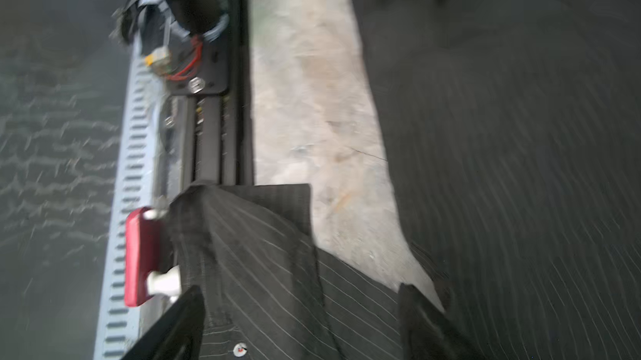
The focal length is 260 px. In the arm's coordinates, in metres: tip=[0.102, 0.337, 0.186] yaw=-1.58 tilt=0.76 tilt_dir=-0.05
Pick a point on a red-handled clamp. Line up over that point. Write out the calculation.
Red-handled clamp: pixel (139, 256)
Spot straight below the gripper: (290, 261)
Gap right in the image: about -0.126 m
Gap up in the image: about 0.006 m
Image right, in the arm's axes = (cos(yaw), sin(yaw)) = (cos(-1.58), sin(-1.58)) = (-0.009, -1.000)
Image up, in the arm's axes = (-sin(yaw), cos(yaw)) = (1.000, -0.009)
Move = gap right * image right + gap up * image up = -0.126 * (-0.009, -1.000) + 0.006 * (1.000, -0.009) = (0.007, 0.126) m
New position = tip + move = (0.102, 0.337) + (0.007, 0.126) = (0.109, 0.463) m
Distance to move = sqrt(0.007^2 + 0.126^2) = 0.126 m
Lined up before the move (within 0.02 m)? 0.126 >= 0.02, so no
